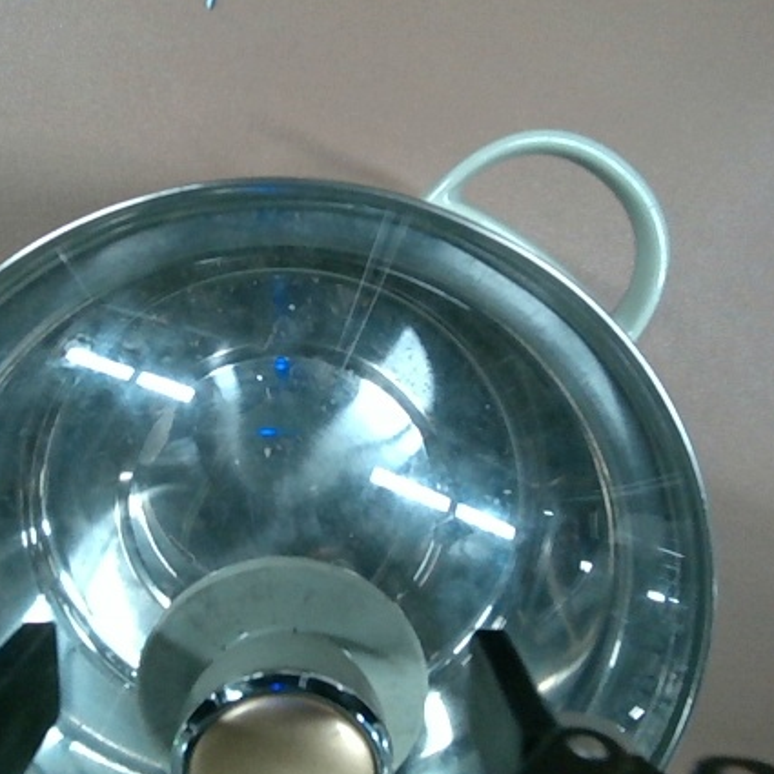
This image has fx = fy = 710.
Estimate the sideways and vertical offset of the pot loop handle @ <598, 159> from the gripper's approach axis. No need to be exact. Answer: right 9 cm / up 12 cm
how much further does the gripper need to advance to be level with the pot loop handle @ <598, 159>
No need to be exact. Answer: 3 cm
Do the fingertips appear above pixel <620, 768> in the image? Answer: yes
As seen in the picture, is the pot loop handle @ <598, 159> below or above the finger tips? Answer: above
